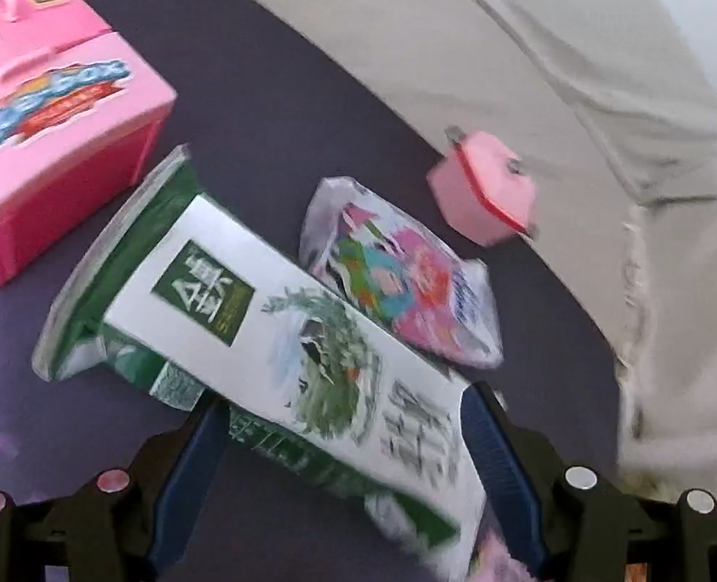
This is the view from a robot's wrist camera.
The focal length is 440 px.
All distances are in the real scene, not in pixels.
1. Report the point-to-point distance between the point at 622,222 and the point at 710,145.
Approximately 310 millimeters
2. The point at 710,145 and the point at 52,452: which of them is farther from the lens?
The point at 710,145
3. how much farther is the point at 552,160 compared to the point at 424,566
Approximately 327 millimeters
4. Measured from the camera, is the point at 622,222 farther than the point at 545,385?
Yes
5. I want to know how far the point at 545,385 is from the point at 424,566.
Approximately 143 millimeters
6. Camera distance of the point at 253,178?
Approximately 179 millimeters
